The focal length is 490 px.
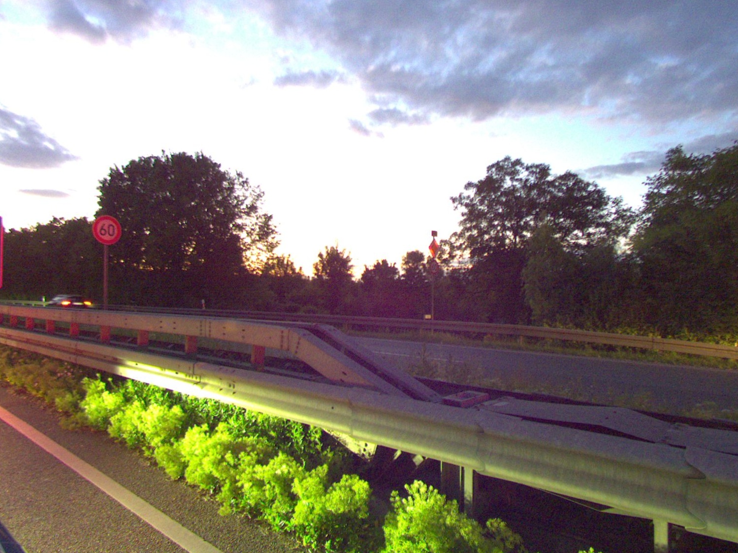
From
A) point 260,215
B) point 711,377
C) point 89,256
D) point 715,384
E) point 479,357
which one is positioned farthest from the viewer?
point 89,256

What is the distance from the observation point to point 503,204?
3305 centimetres

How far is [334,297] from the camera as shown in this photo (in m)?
42.0

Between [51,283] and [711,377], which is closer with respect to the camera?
[711,377]

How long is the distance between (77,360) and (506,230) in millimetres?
29672

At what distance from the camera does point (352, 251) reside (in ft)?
137

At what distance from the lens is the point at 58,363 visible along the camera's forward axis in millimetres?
7779

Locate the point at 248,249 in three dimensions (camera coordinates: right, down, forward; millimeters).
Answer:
(-9967, -2174, 40810)

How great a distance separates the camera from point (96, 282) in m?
46.6

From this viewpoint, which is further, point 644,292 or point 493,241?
point 493,241

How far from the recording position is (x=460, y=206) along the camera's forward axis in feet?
116

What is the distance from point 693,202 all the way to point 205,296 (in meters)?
30.0

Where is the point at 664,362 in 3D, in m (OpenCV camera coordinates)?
(7.54, 2.12, 12.40)

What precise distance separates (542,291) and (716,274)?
5985 mm

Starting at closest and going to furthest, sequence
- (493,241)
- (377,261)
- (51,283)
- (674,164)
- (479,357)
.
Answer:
(479,357)
(674,164)
(493,241)
(51,283)
(377,261)

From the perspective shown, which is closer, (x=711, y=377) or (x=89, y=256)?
(x=711, y=377)

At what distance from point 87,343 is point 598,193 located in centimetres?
3141

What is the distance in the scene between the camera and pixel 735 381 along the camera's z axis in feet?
30.9

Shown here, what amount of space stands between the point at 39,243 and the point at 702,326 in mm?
63481

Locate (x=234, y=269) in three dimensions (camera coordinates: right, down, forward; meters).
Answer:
(-9.25, -0.49, 33.95)

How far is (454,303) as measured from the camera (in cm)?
3752

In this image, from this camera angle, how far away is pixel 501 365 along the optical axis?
37.0ft

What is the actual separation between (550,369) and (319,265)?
3224 centimetres
